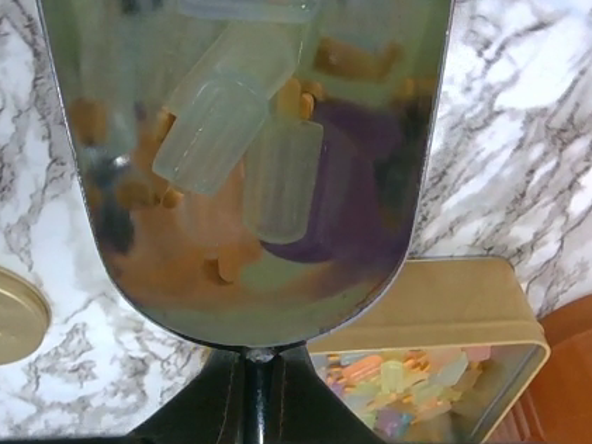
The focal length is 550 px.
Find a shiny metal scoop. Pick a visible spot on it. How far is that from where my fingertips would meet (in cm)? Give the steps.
Where the fingertips would meet: at (266, 337), depth ≈ 14.9 cm
Shiny metal scoop: at (249, 70), depth ≈ 9.4 cm
Forward = object depth - fingertip depth = 9.4 - 14.9 = -5.5 cm
Right of the fingertips ≈ -0.1 cm
Down from the fingertips ≈ -5.3 cm
Total distance = √(forward² + right² + down²) = √((-5.5)² + (-0.1)² + (-5.3)²) = 7.6 cm
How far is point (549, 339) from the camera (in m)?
0.352
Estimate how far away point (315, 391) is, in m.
0.096
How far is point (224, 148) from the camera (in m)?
0.099
